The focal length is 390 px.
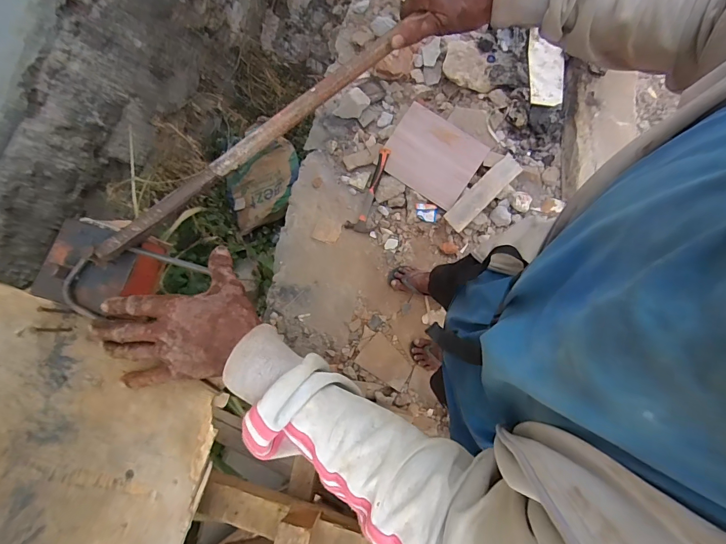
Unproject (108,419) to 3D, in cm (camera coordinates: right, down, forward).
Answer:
(-25.8, 14.9, 41.4)

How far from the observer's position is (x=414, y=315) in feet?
4.71

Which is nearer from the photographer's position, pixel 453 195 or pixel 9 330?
pixel 9 330

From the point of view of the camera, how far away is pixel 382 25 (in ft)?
4.97

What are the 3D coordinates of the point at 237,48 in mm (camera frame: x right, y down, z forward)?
(-623, -1119, 1923)

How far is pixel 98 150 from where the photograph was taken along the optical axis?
4.421 ft

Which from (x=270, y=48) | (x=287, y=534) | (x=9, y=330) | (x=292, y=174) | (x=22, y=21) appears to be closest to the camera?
(x=287, y=534)

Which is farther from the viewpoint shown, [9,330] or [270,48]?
[270,48]

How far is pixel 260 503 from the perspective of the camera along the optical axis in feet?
1.47

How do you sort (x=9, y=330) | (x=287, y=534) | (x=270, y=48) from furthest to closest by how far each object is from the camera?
1. (x=270, y=48)
2. (x=9, y=330)
3. (x=287, y=534)

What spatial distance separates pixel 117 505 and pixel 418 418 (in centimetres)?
106.4

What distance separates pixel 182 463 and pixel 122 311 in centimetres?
16.3

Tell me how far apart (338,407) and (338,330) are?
1095 mm

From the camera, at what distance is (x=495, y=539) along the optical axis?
0.817 ft

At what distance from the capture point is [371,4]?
1.67 m

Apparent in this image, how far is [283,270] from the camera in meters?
1.50

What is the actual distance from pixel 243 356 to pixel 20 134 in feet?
4.30

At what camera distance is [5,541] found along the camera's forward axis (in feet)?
1.28

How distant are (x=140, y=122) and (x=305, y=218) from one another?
0.70 m

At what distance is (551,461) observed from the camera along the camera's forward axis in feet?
0.65

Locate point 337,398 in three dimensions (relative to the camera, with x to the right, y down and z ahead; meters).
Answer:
(-0.022, 0.110, 0.346)

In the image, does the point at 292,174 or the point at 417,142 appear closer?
the point at 417,142

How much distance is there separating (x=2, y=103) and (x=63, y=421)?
1.19 m
